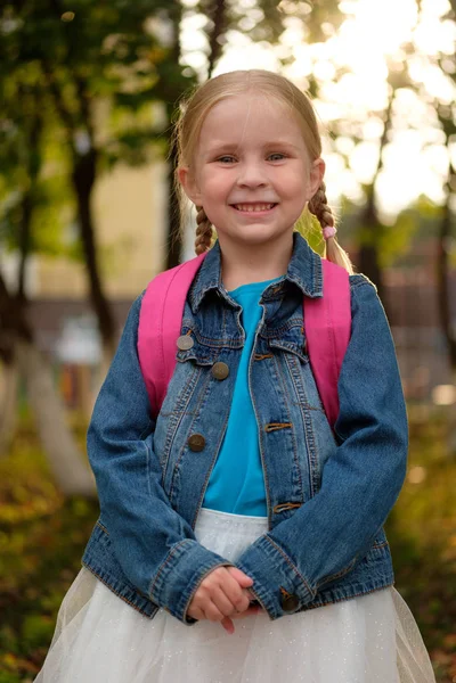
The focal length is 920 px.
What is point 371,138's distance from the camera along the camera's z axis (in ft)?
23.0

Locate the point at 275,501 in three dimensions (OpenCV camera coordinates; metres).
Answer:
(0.10, 0.35, 2.03)

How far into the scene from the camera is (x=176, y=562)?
1.95 metres

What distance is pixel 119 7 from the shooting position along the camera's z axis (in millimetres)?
5215

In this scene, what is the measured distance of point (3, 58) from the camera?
572 cm

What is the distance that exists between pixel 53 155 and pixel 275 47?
440cm

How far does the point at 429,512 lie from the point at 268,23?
4305 millimetres

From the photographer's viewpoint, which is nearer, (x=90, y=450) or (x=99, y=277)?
(x=90, y=450)

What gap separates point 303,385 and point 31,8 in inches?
179

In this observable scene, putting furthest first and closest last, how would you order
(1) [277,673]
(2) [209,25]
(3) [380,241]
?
(3) [380,241], (2) [209,25], (1) [277,673]

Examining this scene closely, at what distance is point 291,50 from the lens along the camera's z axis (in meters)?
5.62

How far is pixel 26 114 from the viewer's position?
6812 mm

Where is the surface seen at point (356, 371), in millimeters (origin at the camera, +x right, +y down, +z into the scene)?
(290, 68, 2072)

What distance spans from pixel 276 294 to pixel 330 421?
0.33 m

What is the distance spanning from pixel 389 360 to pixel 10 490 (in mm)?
7392

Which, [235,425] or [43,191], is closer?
[235,425]

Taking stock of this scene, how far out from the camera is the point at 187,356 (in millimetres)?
2146

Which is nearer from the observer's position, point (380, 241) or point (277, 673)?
point (277, 673)

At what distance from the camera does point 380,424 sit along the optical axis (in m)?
2.02

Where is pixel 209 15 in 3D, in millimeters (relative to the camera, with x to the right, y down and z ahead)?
(-113, -1954, 5492)

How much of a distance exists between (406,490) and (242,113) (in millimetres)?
7336

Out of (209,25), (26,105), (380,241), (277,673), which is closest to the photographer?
(277,673)

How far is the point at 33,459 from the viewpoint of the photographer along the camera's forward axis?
10570 millimetres
